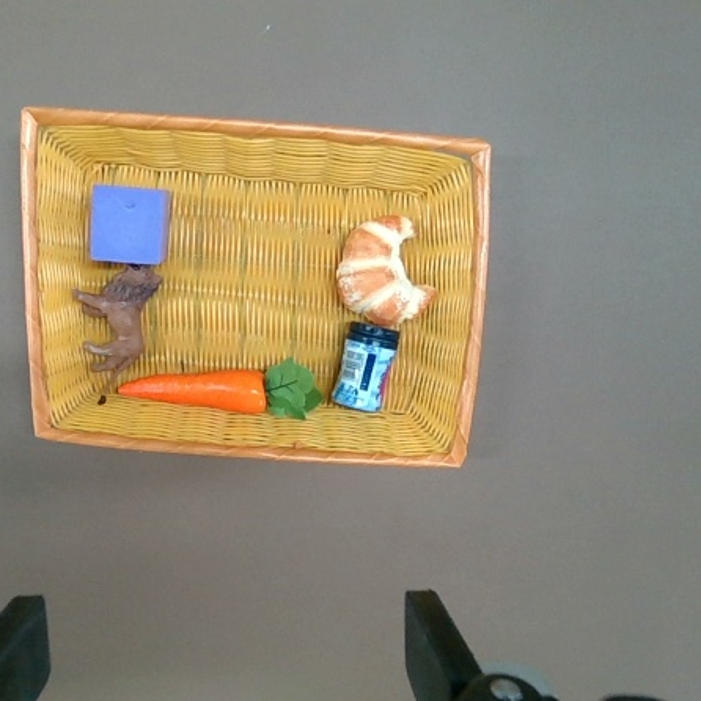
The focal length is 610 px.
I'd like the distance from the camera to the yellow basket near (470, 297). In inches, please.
Around 20.9 in
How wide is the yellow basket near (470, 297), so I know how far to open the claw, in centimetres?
Around 28.1 cm
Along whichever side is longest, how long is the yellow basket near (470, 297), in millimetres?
Around 394 mm
